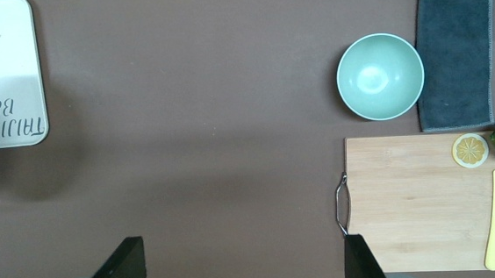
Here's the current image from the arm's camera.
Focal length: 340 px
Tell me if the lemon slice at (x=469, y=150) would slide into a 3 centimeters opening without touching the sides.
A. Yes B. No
B. No
